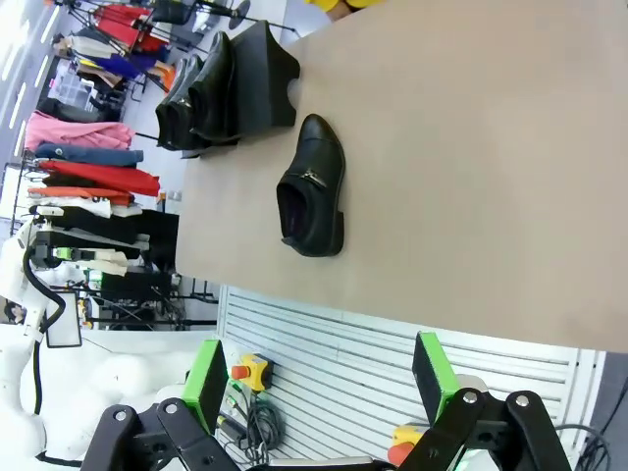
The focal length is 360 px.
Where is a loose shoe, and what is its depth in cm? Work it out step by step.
Pixel: (312, 187)
Endpoints: (278, 184), (341, 186)
Size in the image = √((341 - 278)² + (186 - 184)²) = 63 px
Physical size ≈ 10.8 cm
Depth = focal length × physical size / size in the image = 360 × 10.8 / 63 = 61.7 cm
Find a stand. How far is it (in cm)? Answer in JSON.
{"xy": [266, 74], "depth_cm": 68.2}
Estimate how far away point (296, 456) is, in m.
0.81
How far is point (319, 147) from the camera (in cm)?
60.2
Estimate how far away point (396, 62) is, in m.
0.56
